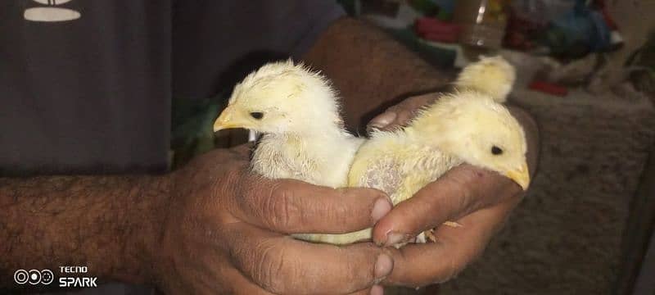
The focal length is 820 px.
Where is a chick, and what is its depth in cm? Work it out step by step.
Pixel: (439, 151)
Edges: (314, 238), (514, 120)
Apparent size = √((514 - 314)² + (238 - 120)²) = 232 px
True size ≈ 10.5 cm
Depth = focal length · true size / apparent size = 820 · 10.5 / 232 = 37.1 cm
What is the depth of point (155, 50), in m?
0.526
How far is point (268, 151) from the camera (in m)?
0.384
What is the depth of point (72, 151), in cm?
49.9
